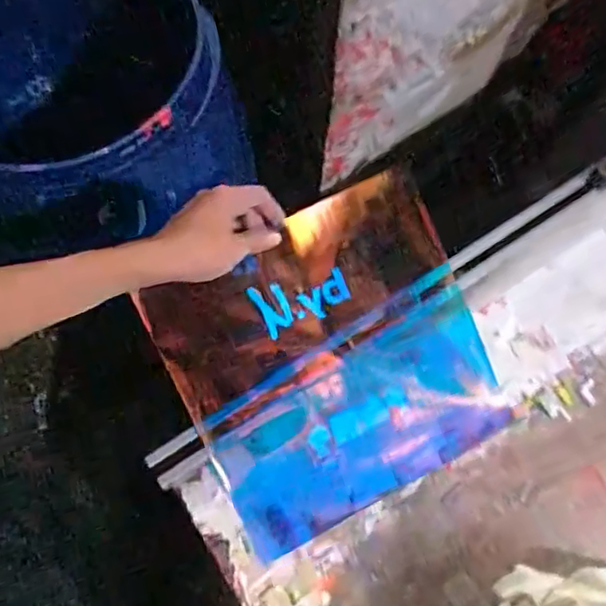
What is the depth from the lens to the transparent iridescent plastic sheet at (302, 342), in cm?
59.8
